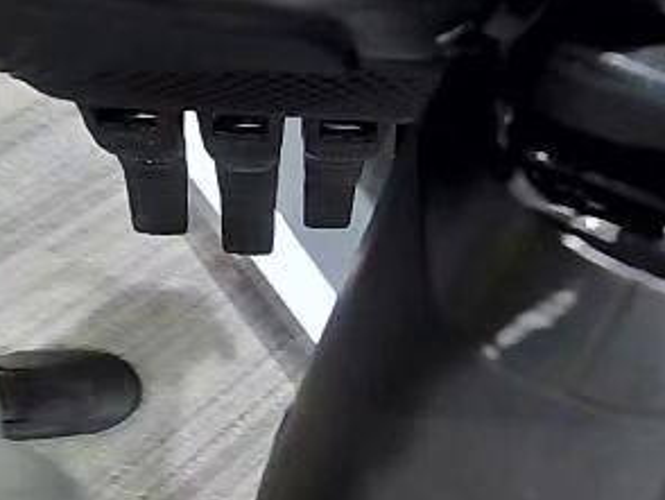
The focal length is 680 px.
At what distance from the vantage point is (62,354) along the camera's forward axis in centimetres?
58.6

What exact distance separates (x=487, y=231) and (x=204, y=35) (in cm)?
3.3

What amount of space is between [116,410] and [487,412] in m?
0.578

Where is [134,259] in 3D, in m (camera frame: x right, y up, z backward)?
(-0.186, -0.008, -0.647)

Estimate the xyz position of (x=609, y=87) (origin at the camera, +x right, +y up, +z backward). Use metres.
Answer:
(0.025, 0.015, -0.061)

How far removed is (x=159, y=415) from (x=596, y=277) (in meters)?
0.617

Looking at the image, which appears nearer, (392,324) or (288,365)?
(392,324)

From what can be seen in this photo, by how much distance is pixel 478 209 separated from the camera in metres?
0.063

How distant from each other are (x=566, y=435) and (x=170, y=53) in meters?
0.056

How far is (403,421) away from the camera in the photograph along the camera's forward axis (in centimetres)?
7.3

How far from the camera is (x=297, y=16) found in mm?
61

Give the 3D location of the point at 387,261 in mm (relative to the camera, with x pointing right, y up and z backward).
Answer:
(6, -1, -73)

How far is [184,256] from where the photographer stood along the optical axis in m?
0.662

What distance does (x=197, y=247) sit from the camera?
667mm

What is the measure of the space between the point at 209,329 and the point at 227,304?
0.097 ft

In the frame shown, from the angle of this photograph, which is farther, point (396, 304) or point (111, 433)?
point (111, 433)

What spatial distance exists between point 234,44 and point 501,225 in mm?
32

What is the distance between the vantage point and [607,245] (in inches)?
2.38

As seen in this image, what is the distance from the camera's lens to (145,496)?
61.6 cm

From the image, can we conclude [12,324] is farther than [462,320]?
Yes

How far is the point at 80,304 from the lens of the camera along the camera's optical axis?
62.5 cm
